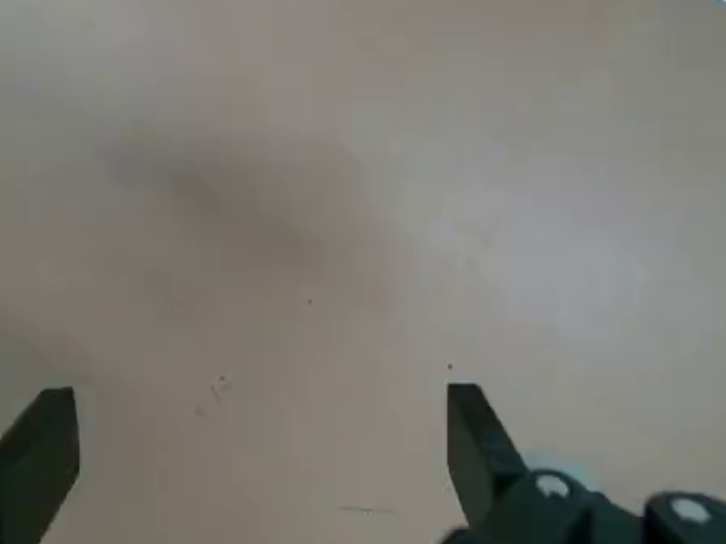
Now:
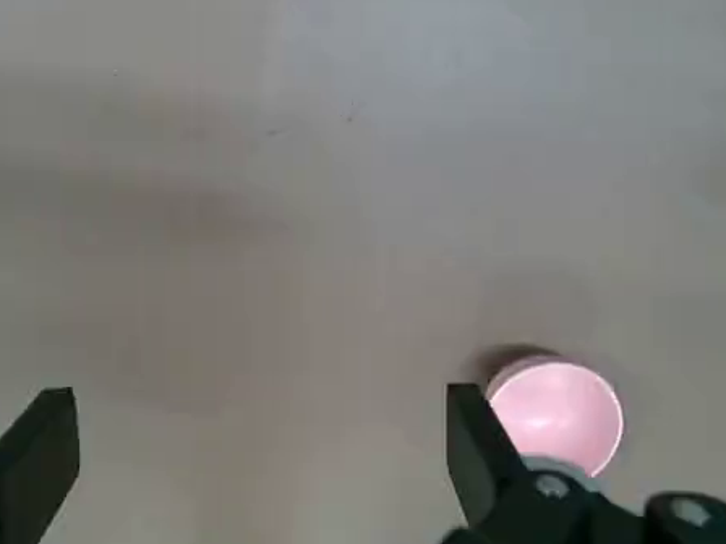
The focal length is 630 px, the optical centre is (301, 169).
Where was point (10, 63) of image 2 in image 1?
[93, 315]
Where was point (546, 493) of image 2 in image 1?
on the gripper
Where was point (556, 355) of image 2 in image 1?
out of view
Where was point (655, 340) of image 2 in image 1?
out of view
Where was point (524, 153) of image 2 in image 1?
out of view
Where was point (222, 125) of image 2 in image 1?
[313, 476]
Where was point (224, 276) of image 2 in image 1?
out of view
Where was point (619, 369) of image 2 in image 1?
out of view
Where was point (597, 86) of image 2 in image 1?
out of view
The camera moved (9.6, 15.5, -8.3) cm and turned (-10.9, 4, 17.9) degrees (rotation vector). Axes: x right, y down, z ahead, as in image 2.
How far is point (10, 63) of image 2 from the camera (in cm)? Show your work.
Match in image 1: (93, 315)
Lens distortion: small
Without the rotation = (93, 315) rotated by (10.9, -4, -17.9) degrees = (88, 259)
Disparity in y = 259 - 63 = 196 px
Pixels from centre = 259 - 169 = 90 px
Depth = (focal length * move down - pixels from centre * move ahead) / disparity = (630 * 15.5 - 90 * (-8.3)) / 196 = (9765 - (-747)) / 196 = 10512 / 196 = 53.6 cm
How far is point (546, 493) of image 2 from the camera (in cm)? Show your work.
Match in image 1: it moves with the camera, so can't triangulate
Estimated depth: about 9.4 cm
